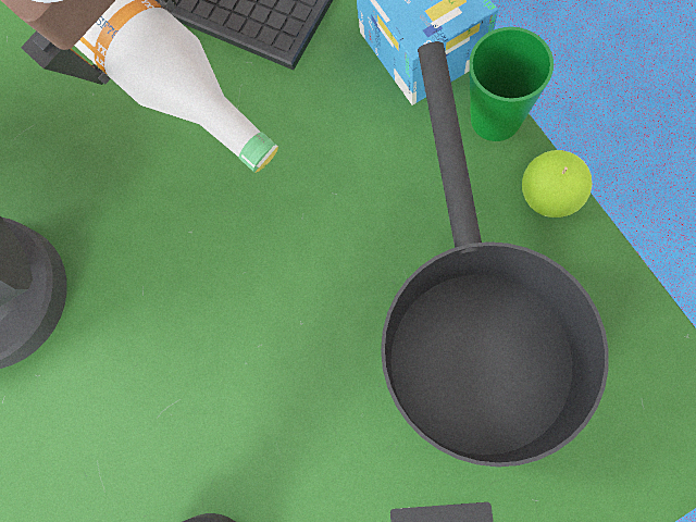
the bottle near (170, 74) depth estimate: 55.3 cm
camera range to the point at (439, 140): 54.5 cm
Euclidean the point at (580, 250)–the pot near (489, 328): 11.2 cm
